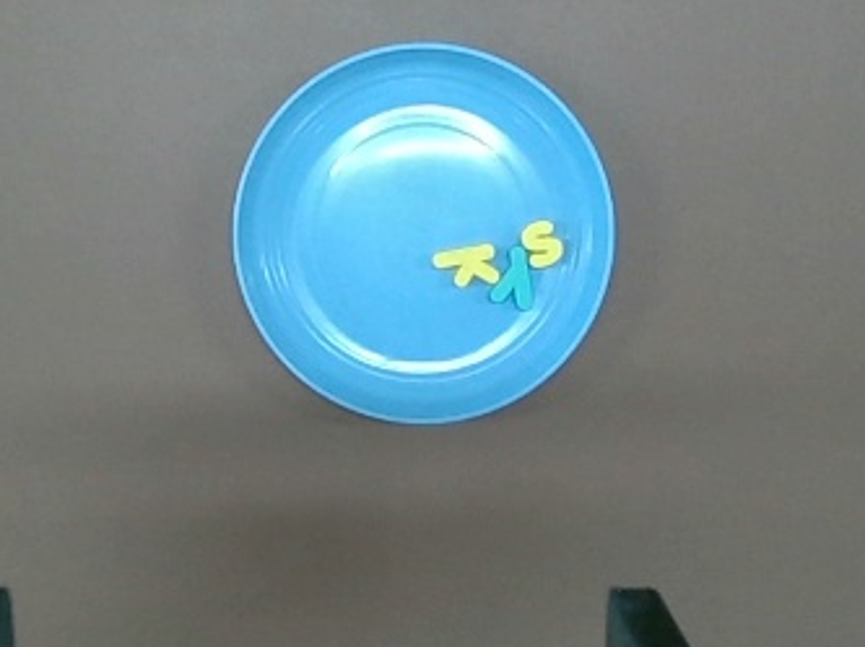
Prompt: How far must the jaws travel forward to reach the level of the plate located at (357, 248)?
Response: approximately 38 cm

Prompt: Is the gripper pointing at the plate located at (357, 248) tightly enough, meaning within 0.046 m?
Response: yep

